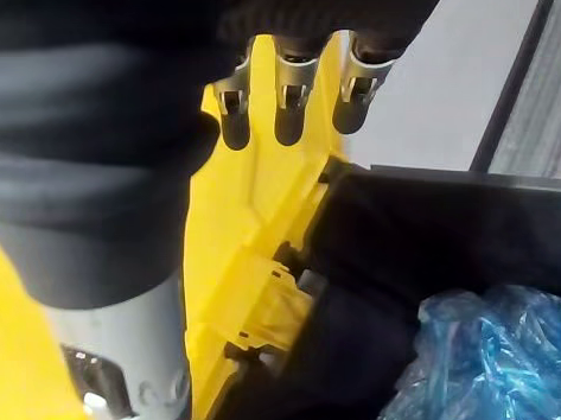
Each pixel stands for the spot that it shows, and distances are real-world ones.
The direct distance between point 502,107 and point 528,96 works out to 68mm.
The depth of point 502,107 is 705mm.
Taking point 357,59 as the reference, point 20,363 is farther away by 102mm.
Straight-line distance, point 357,59 to point 20,363: 259mm.
The camera is separated from point 72,380 by 61mm.
